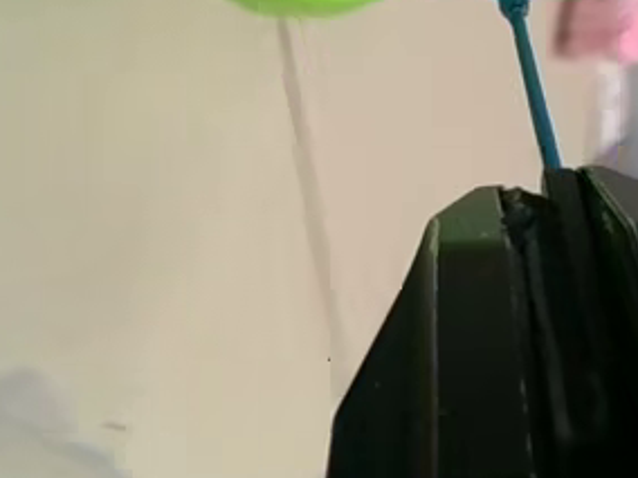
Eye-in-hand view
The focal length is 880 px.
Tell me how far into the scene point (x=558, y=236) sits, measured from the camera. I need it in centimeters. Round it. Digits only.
8

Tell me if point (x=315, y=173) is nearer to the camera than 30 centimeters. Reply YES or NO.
NO

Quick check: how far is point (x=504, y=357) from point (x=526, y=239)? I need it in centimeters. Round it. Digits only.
2

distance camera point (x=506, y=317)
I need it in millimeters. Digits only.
65

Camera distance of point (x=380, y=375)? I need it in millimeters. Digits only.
66

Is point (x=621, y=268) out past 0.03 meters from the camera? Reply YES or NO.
YES

